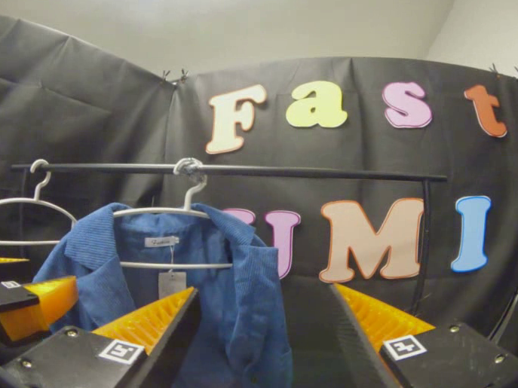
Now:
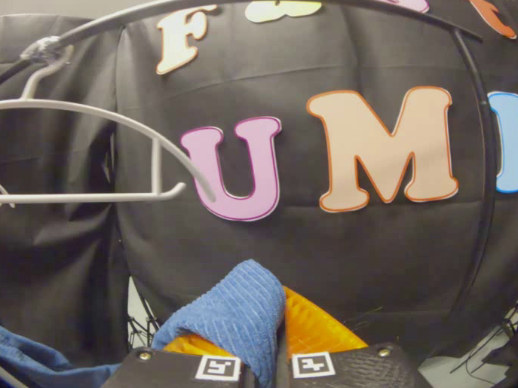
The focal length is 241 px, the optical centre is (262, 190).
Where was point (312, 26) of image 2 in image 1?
[335, 140]
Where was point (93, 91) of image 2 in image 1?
[145, 150]
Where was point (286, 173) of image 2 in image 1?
[297, 252]
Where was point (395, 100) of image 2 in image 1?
[384, 208]
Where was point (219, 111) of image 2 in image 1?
[254, 197]
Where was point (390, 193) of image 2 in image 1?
[369, 272]
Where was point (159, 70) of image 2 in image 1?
[208, 149]
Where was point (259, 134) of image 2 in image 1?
[283, 223]
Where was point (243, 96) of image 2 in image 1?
[275, 191]
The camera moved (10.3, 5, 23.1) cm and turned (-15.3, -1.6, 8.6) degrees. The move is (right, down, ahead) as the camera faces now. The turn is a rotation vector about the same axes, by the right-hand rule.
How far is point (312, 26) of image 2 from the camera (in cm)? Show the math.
Match in image 1: (335, 140)
Lens distortion: too large to triangulate
Estimated depth: about 50.0 cm
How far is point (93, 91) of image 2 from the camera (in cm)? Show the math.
Match in image 1: (145, 150)
Lens distortion: too large to triangulate
Estimated depth: about 65.3 cm
